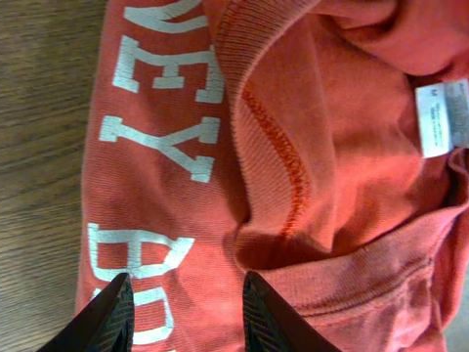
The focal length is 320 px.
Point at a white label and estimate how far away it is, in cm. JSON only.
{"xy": [445, 116], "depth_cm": 14.8}
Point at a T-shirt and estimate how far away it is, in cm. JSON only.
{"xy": [169, 176], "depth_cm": 10.9}
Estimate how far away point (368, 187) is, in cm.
14.0
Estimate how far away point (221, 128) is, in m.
0.105
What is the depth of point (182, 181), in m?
0.108
